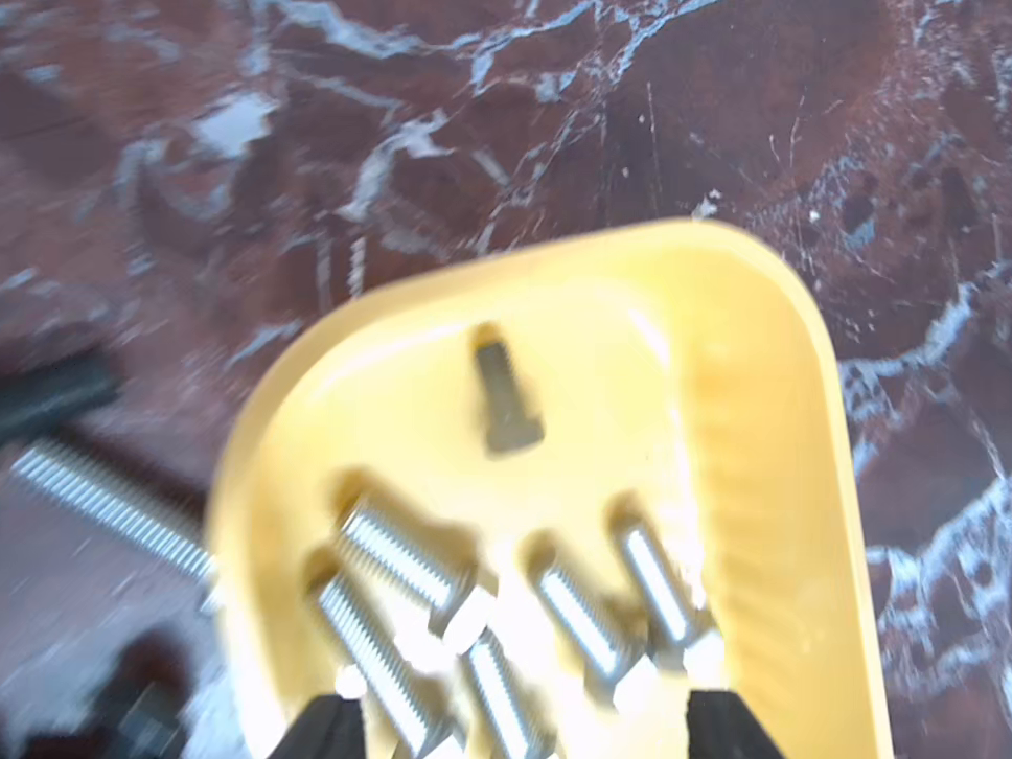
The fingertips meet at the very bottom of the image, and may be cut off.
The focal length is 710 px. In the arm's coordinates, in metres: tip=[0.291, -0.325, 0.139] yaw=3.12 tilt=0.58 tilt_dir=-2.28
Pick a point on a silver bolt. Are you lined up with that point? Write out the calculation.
Silver bolt: at (377, 536)
Where the gripper would land: (372, 508)
Error right in the picture ≈ 0.001 m
Error up in the picture ≈ -0.008 m
Picture right, in the arm's axes = (cos(yaw), sin(yaw)) = (cos(3.12), sin(3.12)) = (-1.000, 0.022)
Picture up, in the arm's axes = (-sin(yaw), cos(yaw)) = (-0.022, -1.000)
Move = error right · picture right + error up · picture up = 0.001 · (-1.000, 0.022) + (-0.008) · (-0.022, -1.000) = (-0.001, 0.008) m
Target = tip + move = (0.291, -0.325) + (-0.001, 0.008) = (0.290, -0.317) m
Length of the move = √((-0.001)² + 0.008²) = 0.008 m
Lined up (within 0.02 m)? 0.008 < 0.02, so yes
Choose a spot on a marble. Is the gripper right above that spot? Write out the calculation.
Marble: at (43, 31)
Where the gripper would land: (372, 508)
Error right in the picture ≈ -0.080 m
Error up in the picture ≈ 0.120 m
Picture right, in the arm's axes = (cos(yaw), sin(yaw)) = (cos(3.12), sin(3.12)) = (-1.000, 0.022)
Picture up, in the arm's axes = (-sin(yaw), cos(yaw)) = (-0.022, -1.000)
Move = error right · picture right + error up · picture up = -0.080 · (-1.000, 0.022) + 0.120 · (-0.022, -1.000) = (0.077, -0.122) m
Target = tip + move = (0.291, -0.325) + (0.077, -0.122) = (0.368, -0.447) m
Length of the move = √(0.077² + (-0.122)²) = 0.144 m
Lined up (within 0.02 m)? 0.144 ≥ 0.02, so no
